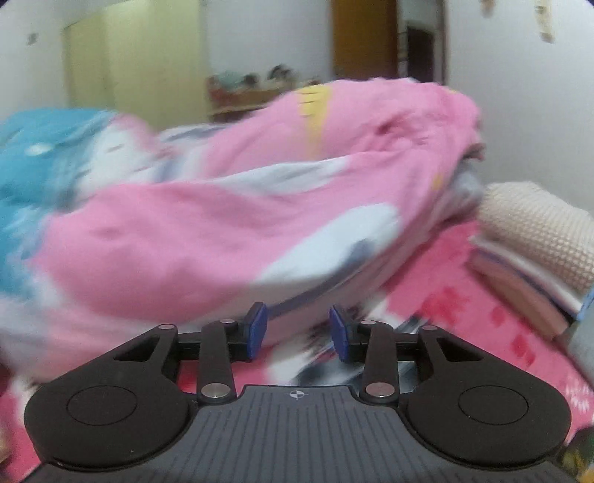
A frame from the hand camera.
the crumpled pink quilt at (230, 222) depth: 13.7 inches
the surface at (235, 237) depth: 13.0 inches
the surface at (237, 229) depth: 13.4 inches
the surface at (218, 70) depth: 71.7 inches
